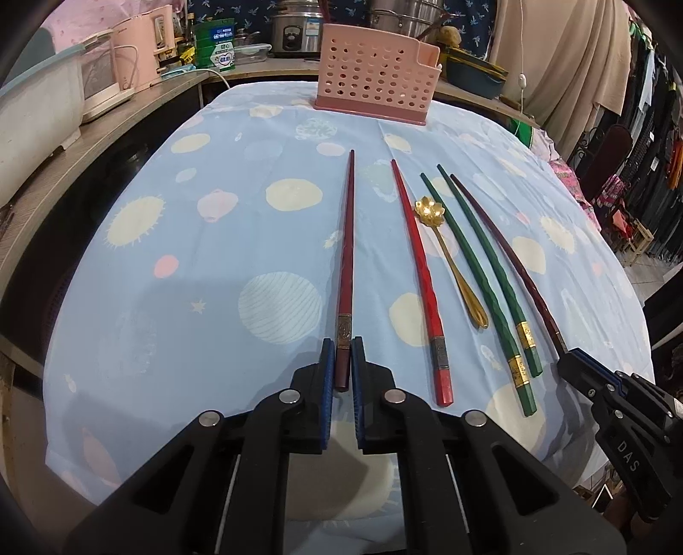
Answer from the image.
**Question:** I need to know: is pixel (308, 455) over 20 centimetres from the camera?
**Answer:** No

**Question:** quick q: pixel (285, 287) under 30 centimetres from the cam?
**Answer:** Yes

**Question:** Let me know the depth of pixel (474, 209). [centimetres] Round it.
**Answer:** 23 centimetres

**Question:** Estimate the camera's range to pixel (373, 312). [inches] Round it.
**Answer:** 6 inches

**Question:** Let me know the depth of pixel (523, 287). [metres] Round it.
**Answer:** 0.18 metres

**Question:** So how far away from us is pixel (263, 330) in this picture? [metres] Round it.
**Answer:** 0.13 metres

